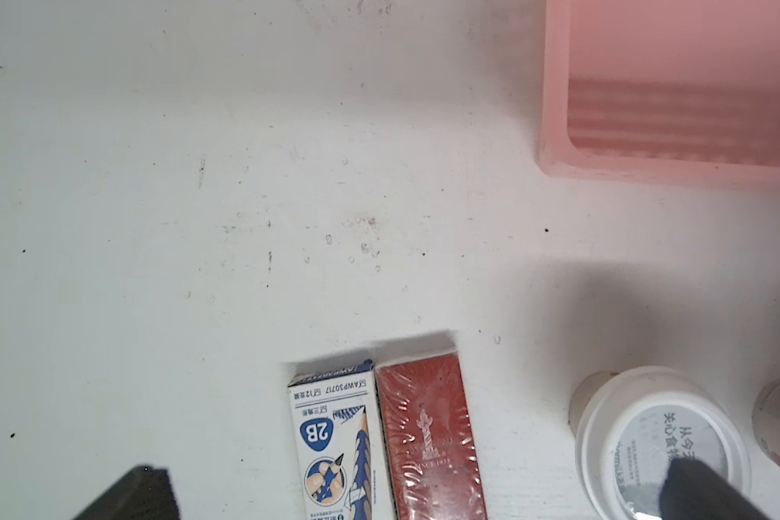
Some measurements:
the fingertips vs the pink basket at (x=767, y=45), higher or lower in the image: lower
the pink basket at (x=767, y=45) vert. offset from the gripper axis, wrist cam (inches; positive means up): 0.8
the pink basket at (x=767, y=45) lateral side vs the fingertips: right
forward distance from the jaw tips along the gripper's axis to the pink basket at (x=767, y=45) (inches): 10.1
